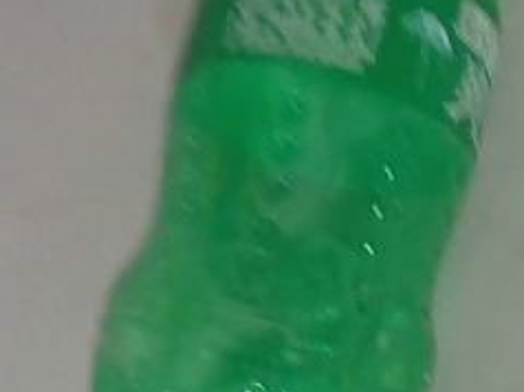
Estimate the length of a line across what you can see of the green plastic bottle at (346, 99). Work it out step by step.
True size ≈ 5.4 cm
Endpoints: (183, 61), (479, 131)
Apparent size = sqrt((479 - 183)^2 + (131 - 61)^2) = 304 px
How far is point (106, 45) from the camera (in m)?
0.22
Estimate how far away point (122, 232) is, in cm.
20.5
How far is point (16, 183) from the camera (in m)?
0.21
